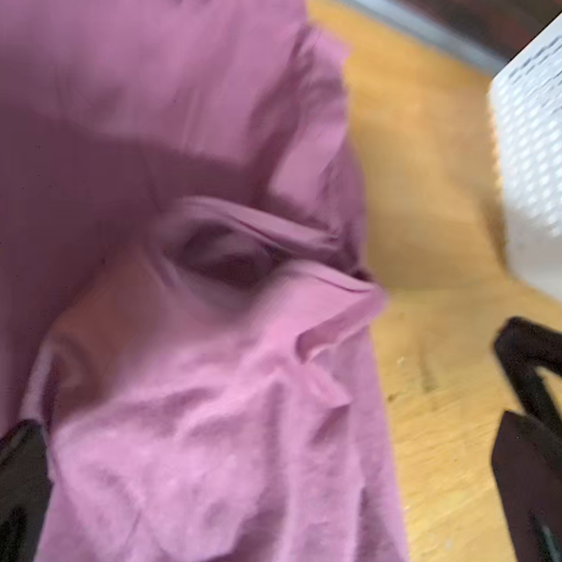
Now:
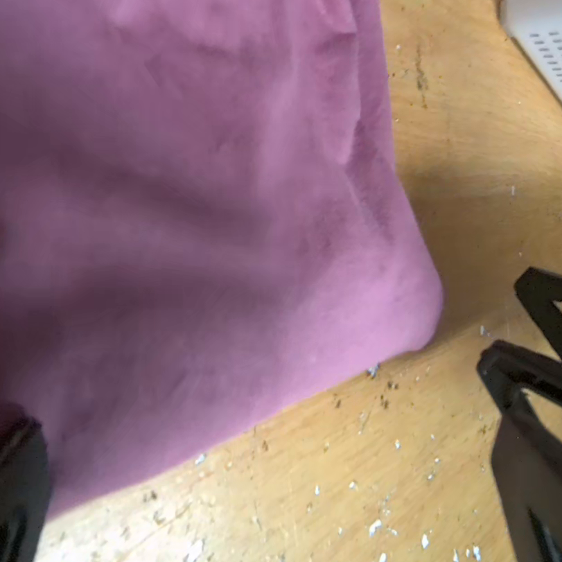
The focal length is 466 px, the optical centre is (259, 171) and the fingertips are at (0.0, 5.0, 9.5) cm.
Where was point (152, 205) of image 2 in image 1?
out of view
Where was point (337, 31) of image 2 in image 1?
[333, 406]
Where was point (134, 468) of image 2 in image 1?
out of view
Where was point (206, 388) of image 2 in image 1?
out of view
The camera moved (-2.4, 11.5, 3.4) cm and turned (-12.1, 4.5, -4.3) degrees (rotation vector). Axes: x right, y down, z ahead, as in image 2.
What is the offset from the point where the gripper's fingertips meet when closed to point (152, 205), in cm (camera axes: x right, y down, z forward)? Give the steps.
Match in image 1: out of view, so can't triangulate
Estimated depth ≈ 12.3 cm
Right of the camera = (x − centre x) × depth ÷ focal length = (152 − 259) × 12.3 ÷ 466 = -2.8 cm
Down from the camera = (y − centre y) × depth ÷ focal length = (205 − 171) × 12.3 ÷ 466 = 0.9 cm
From the fingertips = (right, down, depth) − fingertips = (-2.8, 0.9, 12.3) − (0.0, 5.0, 9.5) = (-2.8, -4.1, 2.8) cm
Between the fingers? no
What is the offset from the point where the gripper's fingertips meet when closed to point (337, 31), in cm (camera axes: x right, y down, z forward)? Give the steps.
Match in image 1: (333, 406)
Lens distortion: small, but non-square pixels can throw off triangulation
Estimated depth ≈ 18.7 cm
Right of the camera ≈ 3.1 cm
Down from the camera ≈ -5.3 cm
From the fingertips = (right, down, depth) − fingertips = (3.1, -5.3, 18.7) − (0.0, 5.0, 9.5) = (3.1, -10.3, 9.2) cm
Between the fingers? no
